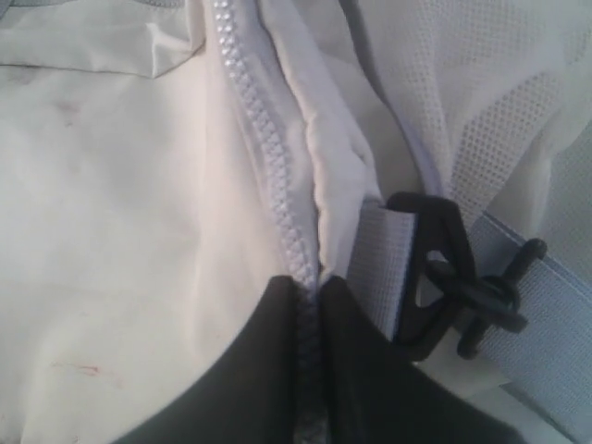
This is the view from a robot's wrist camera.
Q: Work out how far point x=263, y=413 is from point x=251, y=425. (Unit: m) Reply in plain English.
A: A string stretched from point x=263, y=413 to point x=251, y=425 would measure 0.004 m.
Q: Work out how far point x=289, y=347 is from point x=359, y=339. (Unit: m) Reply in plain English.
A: A string stretched from point x=289, y=347 to point x=359, y=339 would measure 0.013 m.
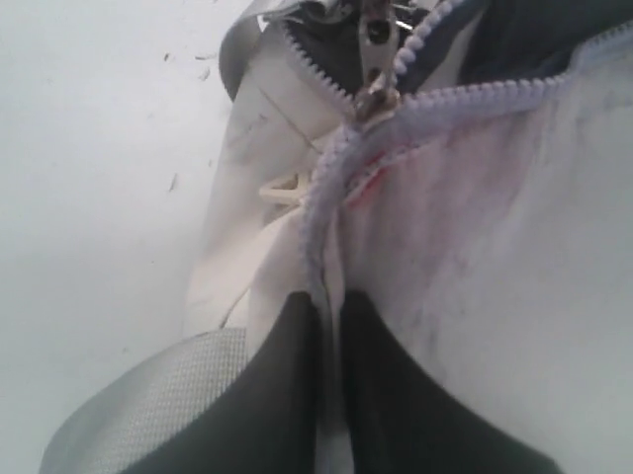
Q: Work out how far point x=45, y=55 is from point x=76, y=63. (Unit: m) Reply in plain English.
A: A string stretched from point x=45, y=55 to point x=76, y=63 would measure 0.014 m.
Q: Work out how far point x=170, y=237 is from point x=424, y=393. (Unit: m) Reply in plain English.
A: A string stretched from point x=170, y=237 to point x=424, y=393 would measure 0.157 m.
